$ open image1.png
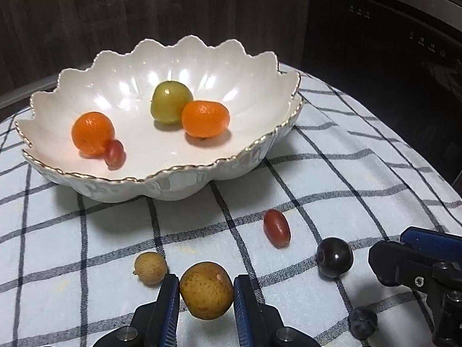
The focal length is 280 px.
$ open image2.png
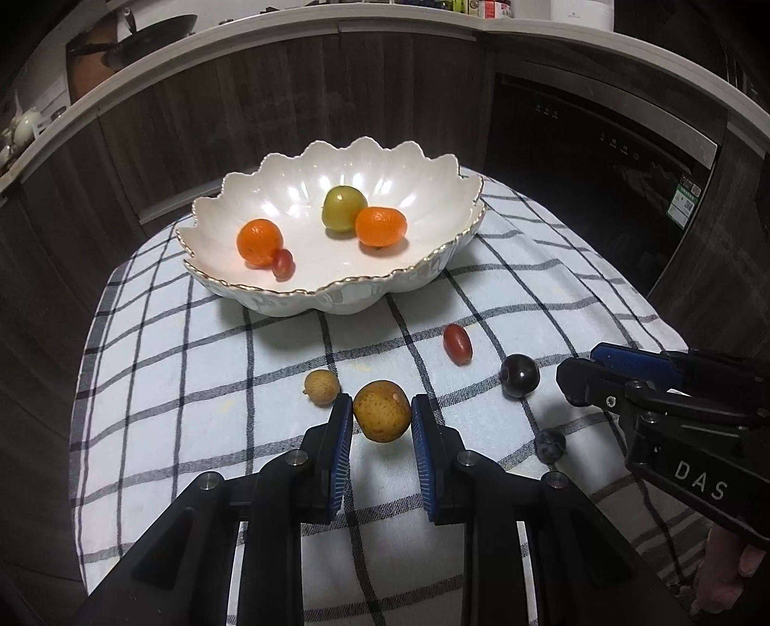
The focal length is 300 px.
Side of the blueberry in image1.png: right.
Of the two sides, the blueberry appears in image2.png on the right.
